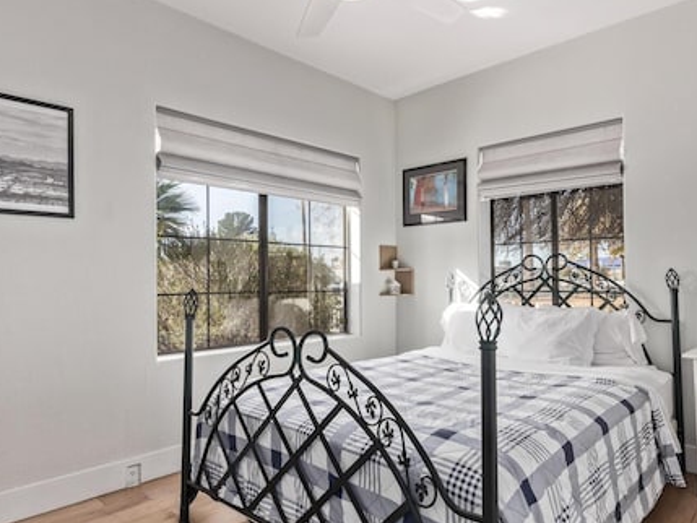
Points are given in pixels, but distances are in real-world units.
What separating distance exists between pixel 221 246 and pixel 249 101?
1.02 metres

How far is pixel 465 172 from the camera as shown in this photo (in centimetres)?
403

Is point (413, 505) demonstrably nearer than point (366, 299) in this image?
Yes

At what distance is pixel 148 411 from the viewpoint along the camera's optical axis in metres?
3.02

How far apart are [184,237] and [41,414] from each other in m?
1.26

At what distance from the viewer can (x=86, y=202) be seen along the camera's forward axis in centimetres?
283

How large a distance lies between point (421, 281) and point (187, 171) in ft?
6.80

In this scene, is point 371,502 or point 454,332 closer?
point 371,502

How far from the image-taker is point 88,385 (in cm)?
279

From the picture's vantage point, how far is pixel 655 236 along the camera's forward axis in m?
3.01

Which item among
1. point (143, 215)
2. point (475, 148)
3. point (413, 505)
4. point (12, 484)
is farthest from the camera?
point (475, 148)

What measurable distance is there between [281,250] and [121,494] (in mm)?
1879

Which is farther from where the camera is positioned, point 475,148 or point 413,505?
point 475,148

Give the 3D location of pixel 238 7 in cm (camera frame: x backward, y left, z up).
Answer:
(-319, 67, 155)

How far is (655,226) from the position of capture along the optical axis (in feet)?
9.88

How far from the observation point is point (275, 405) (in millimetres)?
2076

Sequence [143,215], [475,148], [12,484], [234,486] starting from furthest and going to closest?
[475,148]
[143,215]
[12,484]
[234,486]

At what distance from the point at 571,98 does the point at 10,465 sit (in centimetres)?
391

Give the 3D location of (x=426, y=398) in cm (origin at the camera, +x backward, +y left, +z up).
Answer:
(-217, -34, -60)

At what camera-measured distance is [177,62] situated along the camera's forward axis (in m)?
3.23

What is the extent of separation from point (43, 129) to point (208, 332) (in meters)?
1.49

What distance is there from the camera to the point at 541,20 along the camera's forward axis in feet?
10.5

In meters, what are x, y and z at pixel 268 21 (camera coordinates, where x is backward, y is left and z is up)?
(-3.34, 0.50, 1.54)
